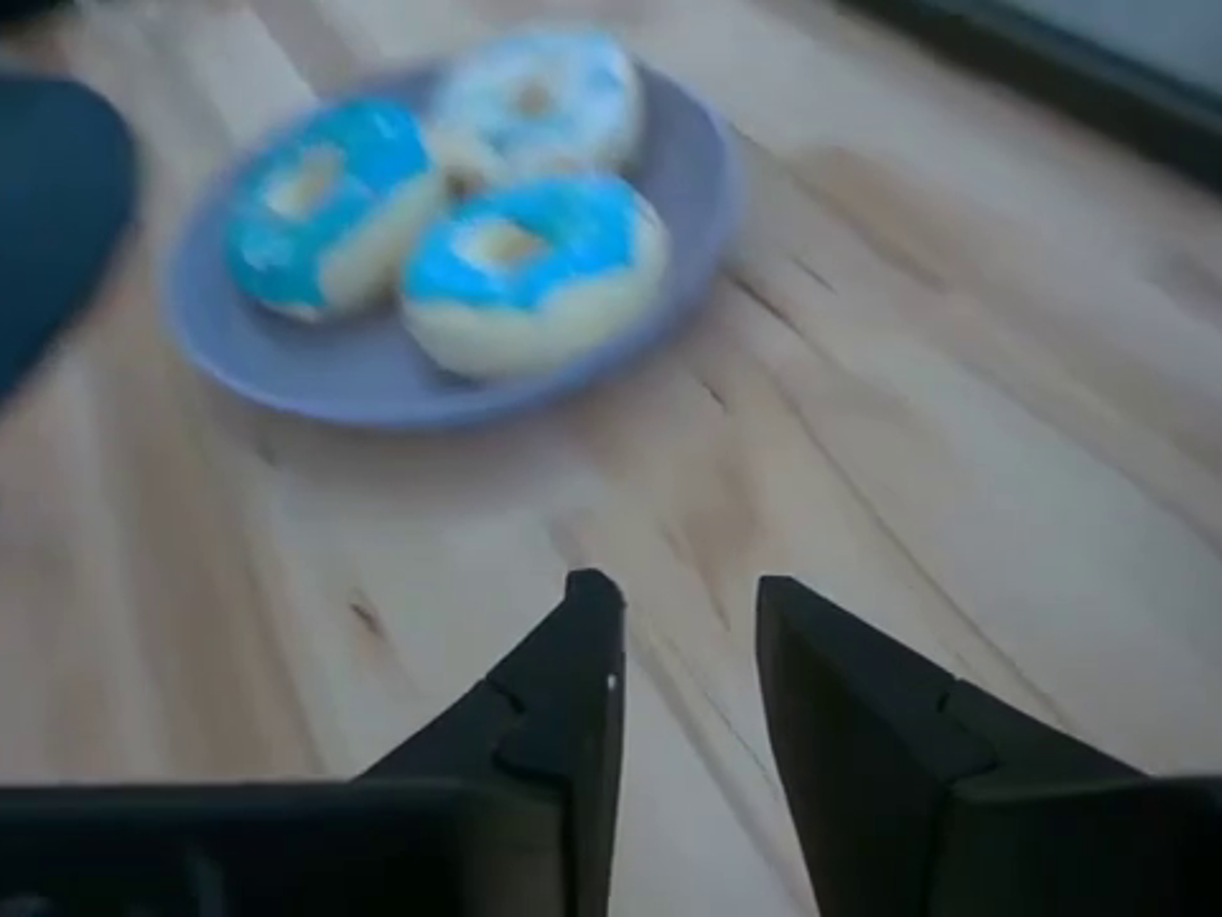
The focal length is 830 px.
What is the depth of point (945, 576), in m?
0.201
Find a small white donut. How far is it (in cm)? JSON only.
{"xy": [538, 100], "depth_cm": 29.2}
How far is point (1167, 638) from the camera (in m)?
0.185
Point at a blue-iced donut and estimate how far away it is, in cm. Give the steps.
Location: (538, 268)
Endpoints: (414, 333), (653, 213)
Size in the image = sqrt((653 - 414)**2 + (333 - 213)**2) = 267 px
True size ~ 7.7 cm
Depth = focal length * true size / size in the image = 830 * 7.7 / 267 = 23.9 cm
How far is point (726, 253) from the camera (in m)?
0.284
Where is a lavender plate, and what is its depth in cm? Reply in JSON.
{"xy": [344, 373], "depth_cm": 26.4}
